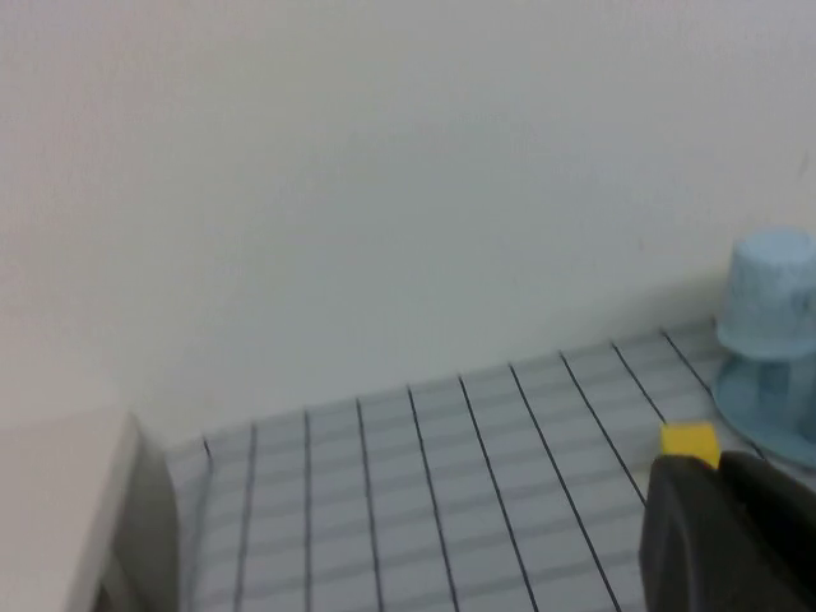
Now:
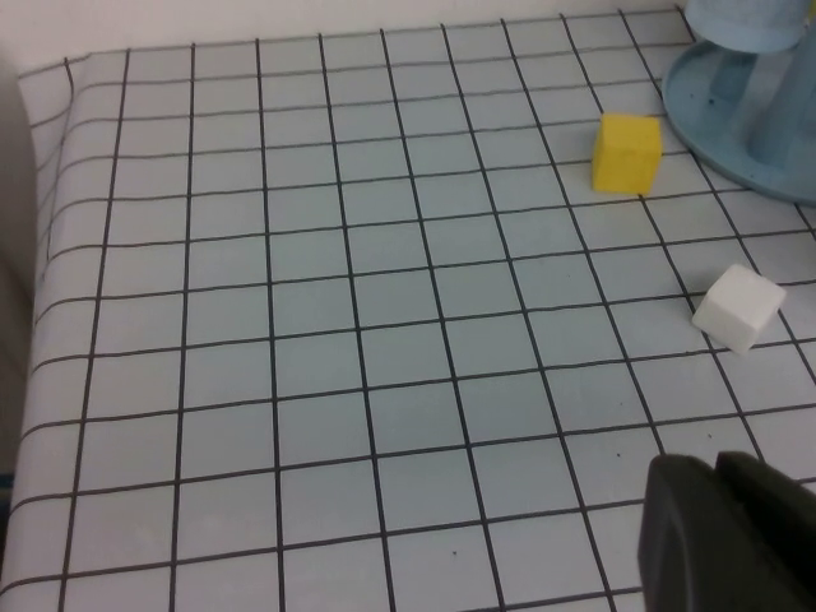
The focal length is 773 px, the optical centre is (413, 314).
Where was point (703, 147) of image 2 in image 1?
[762, 442]
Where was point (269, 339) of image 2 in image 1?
out of view
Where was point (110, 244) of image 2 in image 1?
[245, 590]
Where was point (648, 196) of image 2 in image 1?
hidden
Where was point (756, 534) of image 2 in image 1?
on the gripper
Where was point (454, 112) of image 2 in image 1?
[530, 437]
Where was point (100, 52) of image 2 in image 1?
[229, 427]
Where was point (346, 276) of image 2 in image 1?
[451, 602]
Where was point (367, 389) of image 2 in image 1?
out of view
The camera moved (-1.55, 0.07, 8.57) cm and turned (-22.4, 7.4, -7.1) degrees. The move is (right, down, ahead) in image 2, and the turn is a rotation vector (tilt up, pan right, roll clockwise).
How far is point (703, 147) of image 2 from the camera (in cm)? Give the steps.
Match in image 1: (762, 442)
Lens distortion: small
Without the rotation = (762, 442) rotated by (22.4, -7.4, 7.1) degrees = (649, 172)
Shift in x = 649 - 703 = -54 px
Pixels from centre = 649 - 413 = 236 px
Depth = (focal length * move right - pixels from centre * move ahead) / shift = (773 * (-1.55) - 236 * 8.57) / (-54) = (-1198.15 - 2022.52) / (-54) = -3220.67 / (-54) = 59.6 cm
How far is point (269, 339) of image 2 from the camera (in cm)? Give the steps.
Match in image 1: out of view, so can't triangulate
Depth ≈ 48.1 cm
